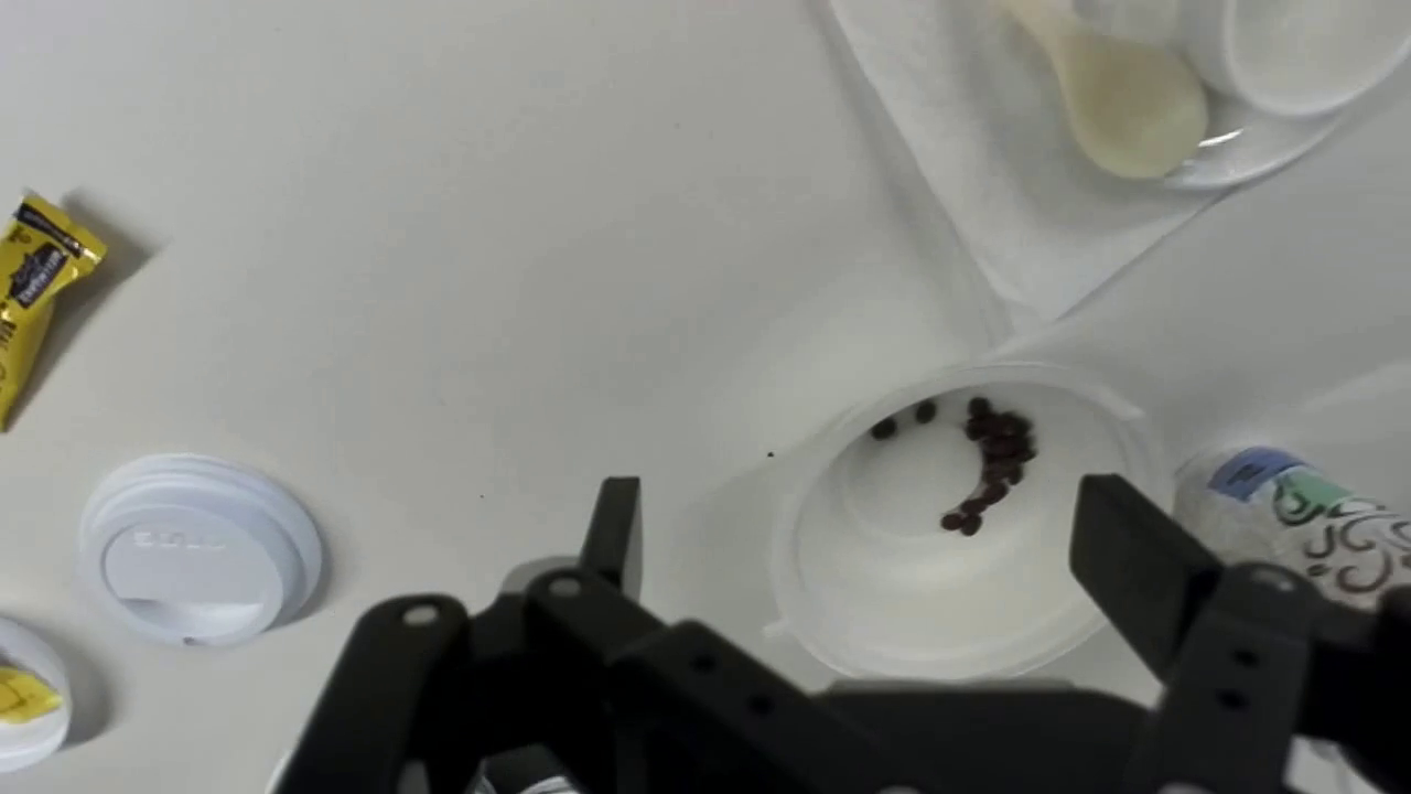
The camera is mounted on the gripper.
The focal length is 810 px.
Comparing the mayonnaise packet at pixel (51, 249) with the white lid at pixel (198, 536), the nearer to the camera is the mayonnaise packet.
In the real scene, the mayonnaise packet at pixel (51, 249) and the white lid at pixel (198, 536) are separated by 0.128 m, point to point.
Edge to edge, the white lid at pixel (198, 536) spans 0.097 m.
